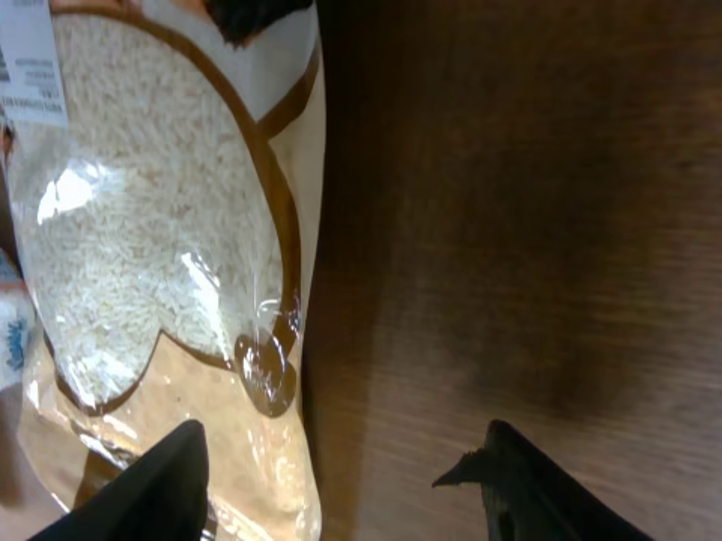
- Roughly how far is pixel <328, 436> from pixel <588, 379> in the actual scene (centimeters)? Reply in plain English.
- roughly 7.2 centimeters
- What is the Euclidean distance between pixel <686, 514> and pixel <673, 308> (centimeters)? Reply in plain English.
- 4.1 centimeters
- Check whether the distance from the camera to pixel <477, 286> is below 30 centimeters.
- yep
- I need the actual distance from pixel <164, 268> to pixel <477, 286>, not the on-screen one. [centimeters] Reply in plain English.
- My estimate is 8.4 centimeters.
- Is pixel <588, 379> set back farther from the camera than pixel <328, 436>?
- nope
